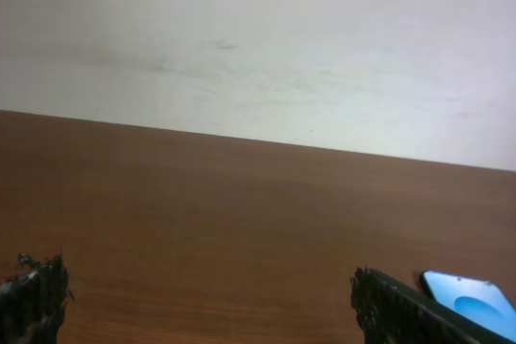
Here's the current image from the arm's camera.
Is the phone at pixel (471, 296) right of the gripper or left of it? right
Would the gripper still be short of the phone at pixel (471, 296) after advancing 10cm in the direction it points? yes
